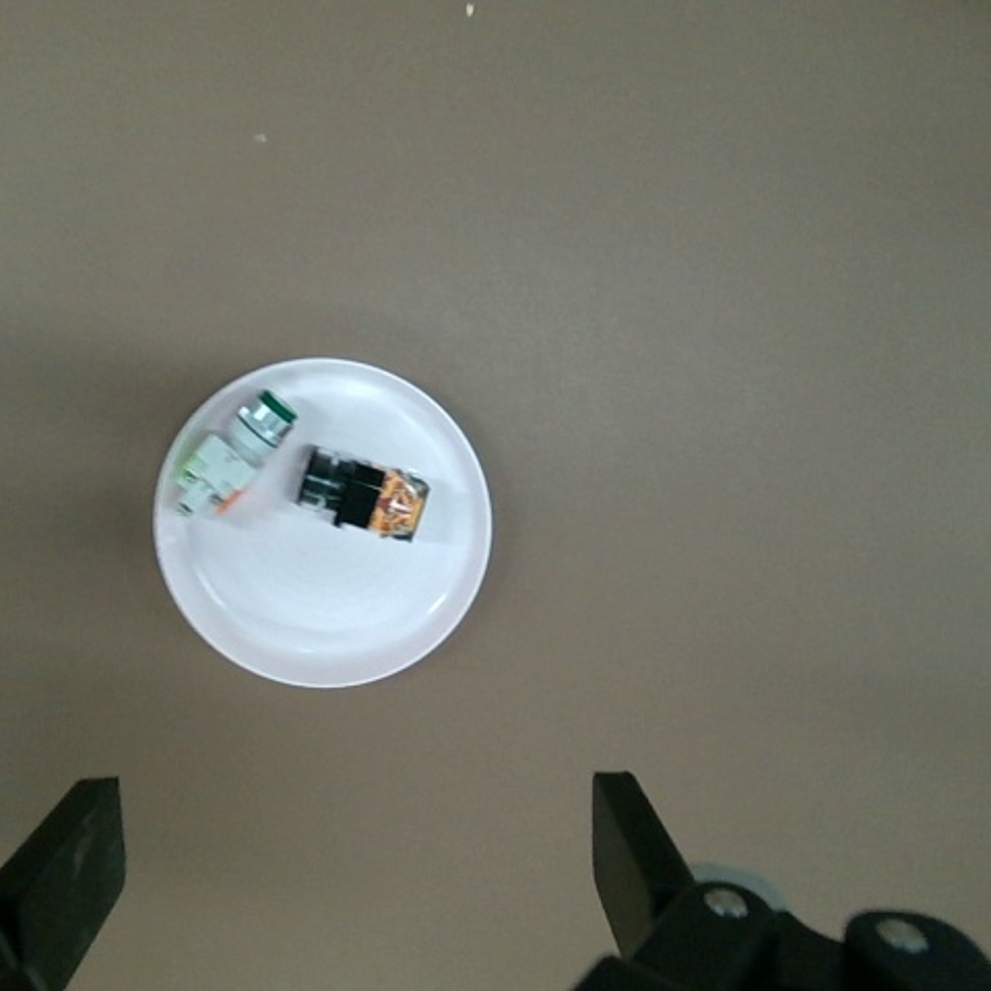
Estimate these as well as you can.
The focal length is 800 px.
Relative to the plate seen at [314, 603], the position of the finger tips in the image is lower.
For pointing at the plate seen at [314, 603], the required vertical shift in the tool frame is down.
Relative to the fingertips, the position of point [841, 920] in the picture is lower.
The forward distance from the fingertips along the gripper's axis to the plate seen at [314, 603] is 30 centimeters.
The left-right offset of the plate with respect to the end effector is 4 centimeters to the left.
